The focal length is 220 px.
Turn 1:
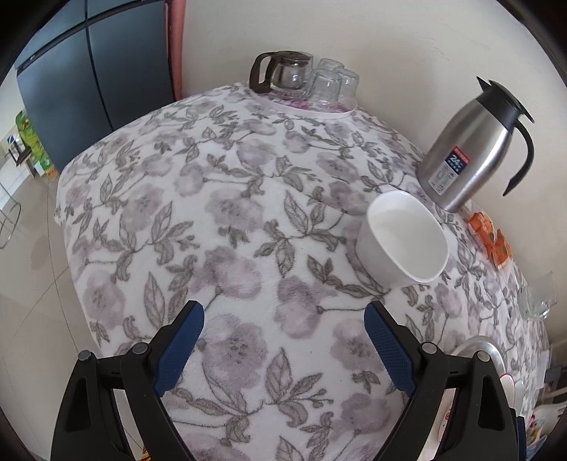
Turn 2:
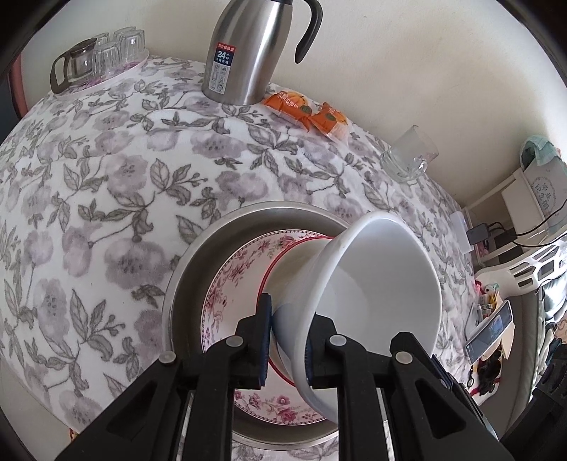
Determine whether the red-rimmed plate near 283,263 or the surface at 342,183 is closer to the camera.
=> The red-rimmed plate near 283,263.
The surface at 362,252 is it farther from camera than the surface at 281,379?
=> Nope.
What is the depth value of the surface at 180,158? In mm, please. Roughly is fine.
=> Approx. 253 millimeters.
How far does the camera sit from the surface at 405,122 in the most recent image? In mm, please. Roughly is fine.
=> Approx. 432 millimeters.
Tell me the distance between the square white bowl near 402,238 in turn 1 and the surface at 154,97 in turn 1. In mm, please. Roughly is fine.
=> Approx. 1413 millimeters.
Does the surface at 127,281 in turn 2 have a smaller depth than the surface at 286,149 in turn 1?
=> Yep.
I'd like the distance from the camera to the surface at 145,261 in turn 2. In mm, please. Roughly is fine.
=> Approx. 197 millimeters.
